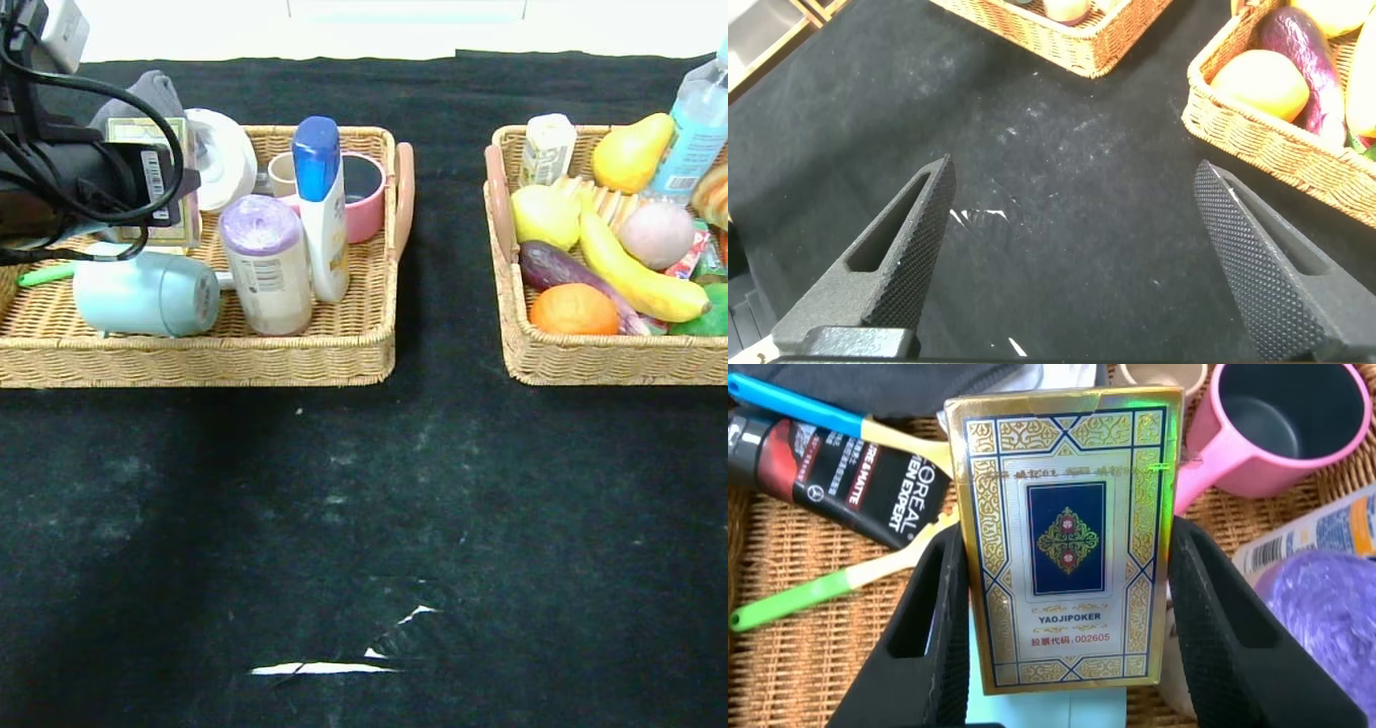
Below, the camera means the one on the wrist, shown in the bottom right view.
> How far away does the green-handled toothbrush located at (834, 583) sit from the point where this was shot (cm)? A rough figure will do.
23cm.
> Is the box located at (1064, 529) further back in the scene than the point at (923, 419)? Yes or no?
No.
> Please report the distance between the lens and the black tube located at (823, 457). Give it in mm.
225mm.
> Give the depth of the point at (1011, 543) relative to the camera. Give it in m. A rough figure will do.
0.11m.
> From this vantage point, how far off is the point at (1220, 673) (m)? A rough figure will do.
0.08m.
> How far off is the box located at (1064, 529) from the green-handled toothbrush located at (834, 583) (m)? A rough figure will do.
0.18m.
